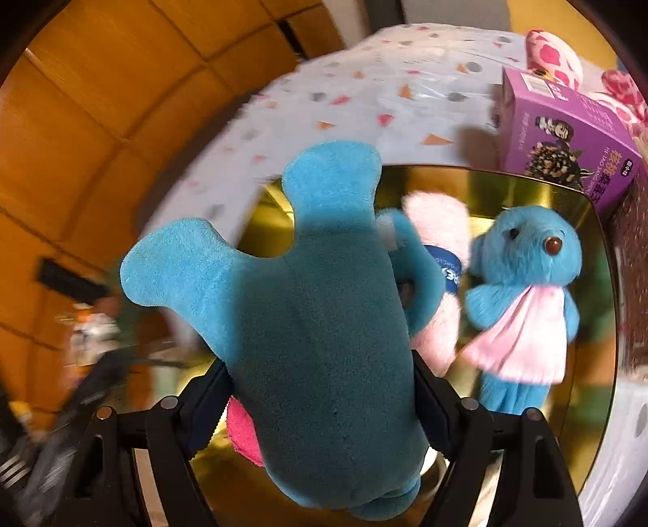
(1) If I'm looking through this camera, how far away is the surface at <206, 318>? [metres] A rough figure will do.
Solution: Roughly 0.10 m.
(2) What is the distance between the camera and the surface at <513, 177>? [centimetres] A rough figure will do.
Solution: Roughly 12 cm from the viewpoint.
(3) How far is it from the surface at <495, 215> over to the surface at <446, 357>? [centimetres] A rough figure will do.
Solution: It comes to 12 cm.
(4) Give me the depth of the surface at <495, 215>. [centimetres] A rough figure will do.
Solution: 15 cm, roughly.
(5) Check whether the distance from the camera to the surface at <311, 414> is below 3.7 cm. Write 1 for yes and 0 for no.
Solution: 0
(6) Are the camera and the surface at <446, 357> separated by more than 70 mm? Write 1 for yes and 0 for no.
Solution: 1
